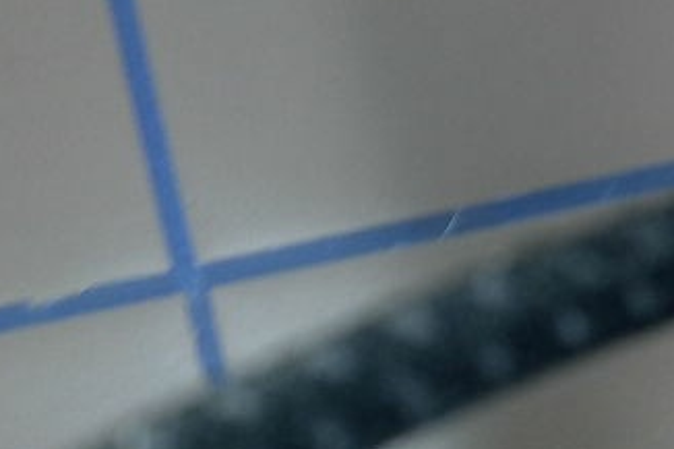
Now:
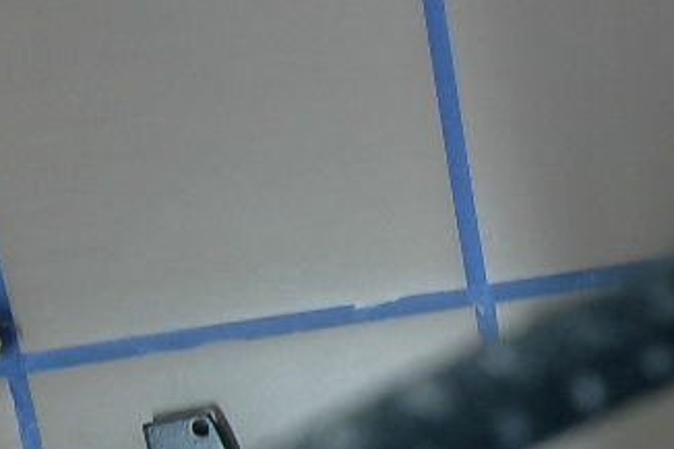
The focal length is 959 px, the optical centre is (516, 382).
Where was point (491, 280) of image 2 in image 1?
[201, 259]
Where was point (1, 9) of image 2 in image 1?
out of view
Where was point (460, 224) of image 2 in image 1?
[156, 192]
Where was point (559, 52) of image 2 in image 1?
out of view
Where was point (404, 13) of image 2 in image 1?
out of view
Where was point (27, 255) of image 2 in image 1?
out of view
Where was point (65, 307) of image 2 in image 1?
out of view
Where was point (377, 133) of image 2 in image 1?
[40, 81]
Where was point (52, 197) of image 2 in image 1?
out of view
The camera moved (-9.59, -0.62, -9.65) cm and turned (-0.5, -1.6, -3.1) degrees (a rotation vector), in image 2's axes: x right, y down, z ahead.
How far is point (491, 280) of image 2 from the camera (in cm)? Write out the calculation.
Same point in image 1: (201, 259)
Lens distortion: small
Corrected for the turn = (201, 259) rotated by (0.5, 1.6, 3.1) degrees = (237, 236)
Disparity in x = 237 - 491 = -254 px
Pixels from centre = 237 - 516 = -279 px
Depth = (focal length * move right - pixels from centre * move ahead) / disparity = (959 * (-9.59) - (-279) * (-9.65)) / (-254) = (-9196.81 - 2692.35) / (-254) = -11889.16 / (-254) = 46.8 cm
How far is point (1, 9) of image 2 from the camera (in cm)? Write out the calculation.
Same point in image 1: out of view, so can't triangulate
Depth ~ 45.8 cm
